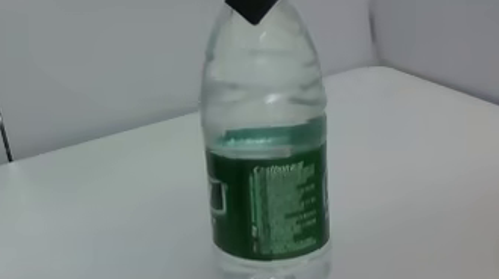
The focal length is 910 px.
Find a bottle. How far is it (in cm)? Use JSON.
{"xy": [265, 100], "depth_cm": 44.6}
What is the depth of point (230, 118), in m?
0.45
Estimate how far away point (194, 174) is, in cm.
77.5
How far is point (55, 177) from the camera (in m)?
0.83
